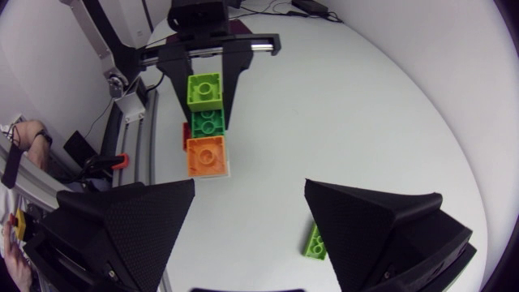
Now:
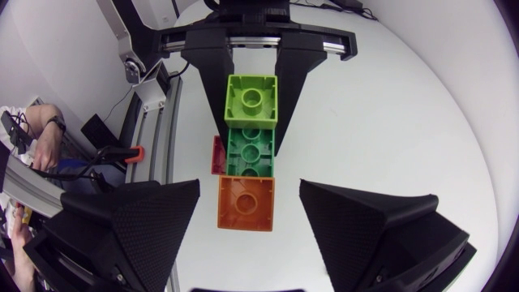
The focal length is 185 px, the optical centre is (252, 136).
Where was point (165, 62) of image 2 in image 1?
[142, 76]
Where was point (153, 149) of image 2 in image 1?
[136, 156]
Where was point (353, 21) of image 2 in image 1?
[319, 25]
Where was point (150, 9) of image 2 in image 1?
[124, 23]
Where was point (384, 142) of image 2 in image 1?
[346, 133]
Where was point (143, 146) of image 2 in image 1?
[127, 153]
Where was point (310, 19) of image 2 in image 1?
[276, 27]
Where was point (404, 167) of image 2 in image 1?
[367, 154]
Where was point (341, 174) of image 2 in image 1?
[305, 165]
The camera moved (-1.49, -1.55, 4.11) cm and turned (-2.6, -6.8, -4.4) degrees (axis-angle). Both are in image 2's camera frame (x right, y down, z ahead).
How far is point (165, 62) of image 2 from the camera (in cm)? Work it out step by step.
In image 1: (142, 76)
Lens distortion: too large to triangulate
Depth by eye ≈ 50.4 cm
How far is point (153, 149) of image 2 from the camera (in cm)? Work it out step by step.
In image 1: (136, 156)
Lens distortion: too large to triangulate
Depth by eye ≈ 28.4 cm
